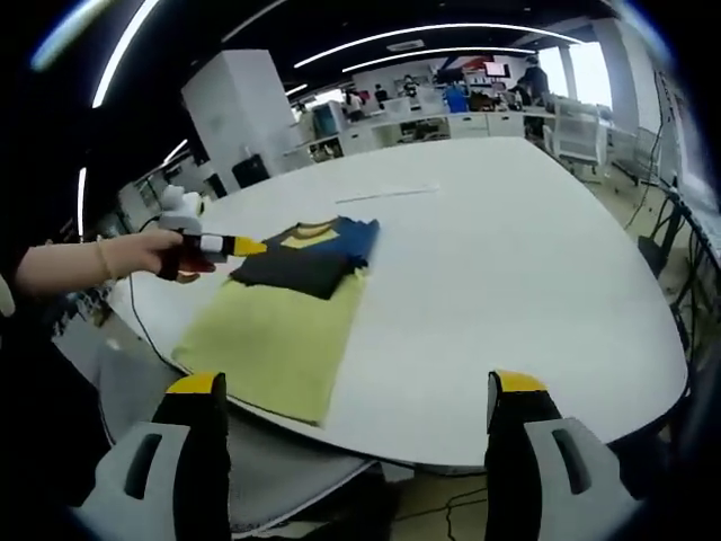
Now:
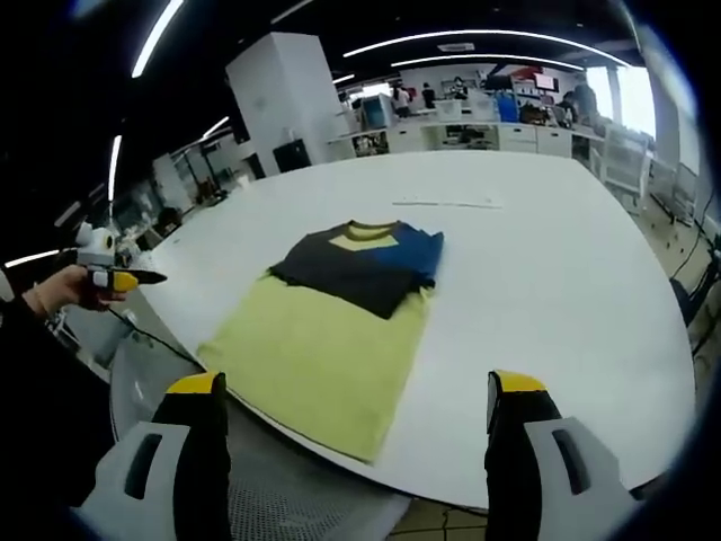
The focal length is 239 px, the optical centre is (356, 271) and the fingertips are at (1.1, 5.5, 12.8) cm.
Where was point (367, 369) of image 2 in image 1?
[311, 343]
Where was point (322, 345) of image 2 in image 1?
[275, 329]
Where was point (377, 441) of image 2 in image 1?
[322, 404]
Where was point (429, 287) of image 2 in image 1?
[363, 267]
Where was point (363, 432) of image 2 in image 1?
[309, 398]
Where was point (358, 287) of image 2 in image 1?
[303, 277]
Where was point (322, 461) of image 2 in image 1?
[274, 427]
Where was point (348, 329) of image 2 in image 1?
[295, 313]
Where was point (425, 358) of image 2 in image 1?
[361, 327]
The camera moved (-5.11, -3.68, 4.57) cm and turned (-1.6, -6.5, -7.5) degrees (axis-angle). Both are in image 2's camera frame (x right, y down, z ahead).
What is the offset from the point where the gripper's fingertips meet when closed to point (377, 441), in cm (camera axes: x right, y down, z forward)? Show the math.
Same point in image 1: (322, 404)
Lens distortion: too large to triangulate
Depth ≈ 20.1 cm
Right of the camera ≈ 2.2 cm
Down from the camera ≈ 17.6 cm
Offset = (right, down, depth) − fingertips = (2.2, 17.6, 20.1) − (1.1, 5.5, 12.8) = (1.1, 12.1, 7.3) cm
Between the fingers? no
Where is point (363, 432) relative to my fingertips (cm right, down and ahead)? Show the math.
Same point in image 1: (309, 398)
Lens distortion: too large to triangulate
Depth ≈ 21.3 cm
Right of the camera ≈ 0.8 cm
Down from the camera ≈ 17.1 cm
Offset = (right, down, depth) − fingertips = (0.8, 17.1, 21.3) − (1.1, 5.5, 12.8) = (-0.3, 11.6, 8.5) cm
Between the fingers? no
